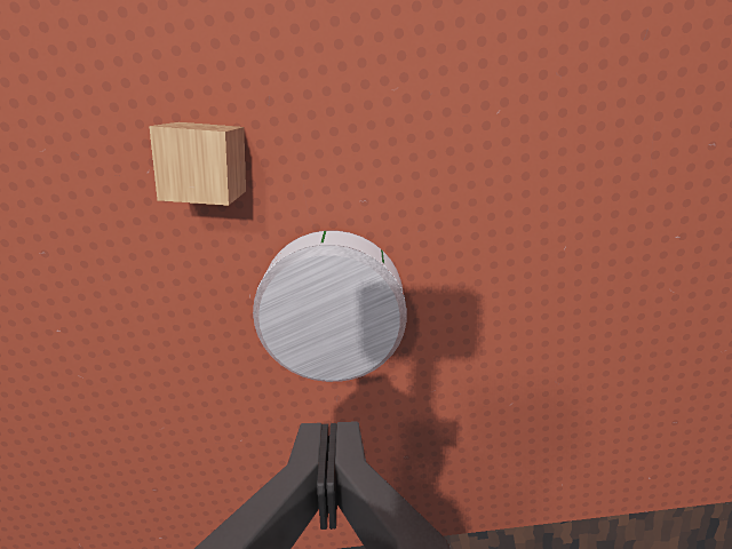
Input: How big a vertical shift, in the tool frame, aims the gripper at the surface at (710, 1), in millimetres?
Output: 147 mm up in the wrist view.
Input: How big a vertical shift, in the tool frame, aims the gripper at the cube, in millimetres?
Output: 76 mm up in the wrist view.
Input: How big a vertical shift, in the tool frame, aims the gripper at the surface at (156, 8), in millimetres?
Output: 144 mm up in the wrist view.
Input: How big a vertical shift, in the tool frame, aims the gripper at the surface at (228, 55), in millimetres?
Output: 124 mm up in the wrist view.
